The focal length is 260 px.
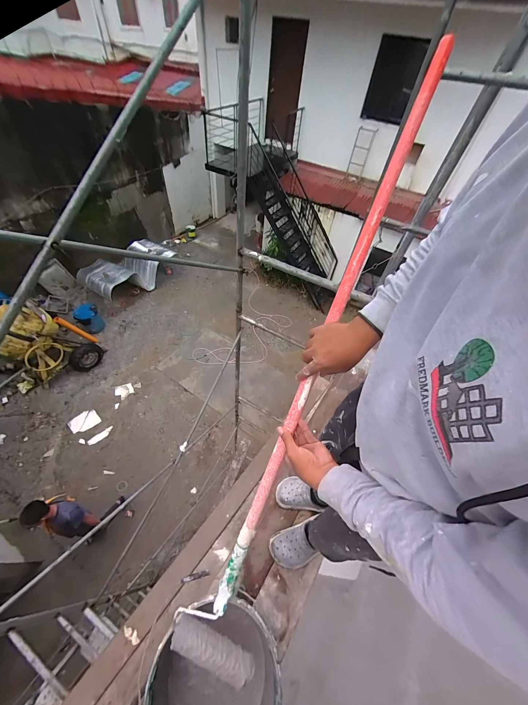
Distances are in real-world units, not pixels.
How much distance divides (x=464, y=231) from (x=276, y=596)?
1209 mm

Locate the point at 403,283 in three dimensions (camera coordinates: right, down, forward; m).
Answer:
(0.219, -0.110, 0.411)

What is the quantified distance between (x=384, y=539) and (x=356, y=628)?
161.7 cm

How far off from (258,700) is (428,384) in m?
1.019

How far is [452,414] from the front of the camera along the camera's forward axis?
0.195 meters

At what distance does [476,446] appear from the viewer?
17.4 cm

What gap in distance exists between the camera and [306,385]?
52.9 cm

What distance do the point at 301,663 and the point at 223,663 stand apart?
174.0 centimetres

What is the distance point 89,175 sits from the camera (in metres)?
0.579

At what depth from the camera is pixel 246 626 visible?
82.6 centimetres

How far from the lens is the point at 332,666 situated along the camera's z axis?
143.0cm

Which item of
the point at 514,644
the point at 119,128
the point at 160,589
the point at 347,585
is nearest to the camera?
the point at 514,644

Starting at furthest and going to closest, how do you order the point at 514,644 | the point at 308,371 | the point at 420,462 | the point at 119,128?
1. the point at 119,128
2. the point at 308,371
3. the point at 420,462
4. the point at 514,644

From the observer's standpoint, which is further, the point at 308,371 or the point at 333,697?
the point at 333,697

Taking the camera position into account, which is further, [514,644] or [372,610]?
[372,610]

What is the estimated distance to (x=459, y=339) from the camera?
208mm

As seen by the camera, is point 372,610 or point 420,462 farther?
point 372,610

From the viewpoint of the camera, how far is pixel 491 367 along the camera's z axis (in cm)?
17.4

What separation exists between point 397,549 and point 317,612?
2.173 meters

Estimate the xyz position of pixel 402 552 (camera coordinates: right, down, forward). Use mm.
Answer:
(155, 223, 308)

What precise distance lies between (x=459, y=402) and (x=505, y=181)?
6.45 inches

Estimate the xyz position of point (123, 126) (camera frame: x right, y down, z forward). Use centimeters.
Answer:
(-33.4, -53.7, 59.3)

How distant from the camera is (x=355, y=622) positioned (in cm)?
143.5
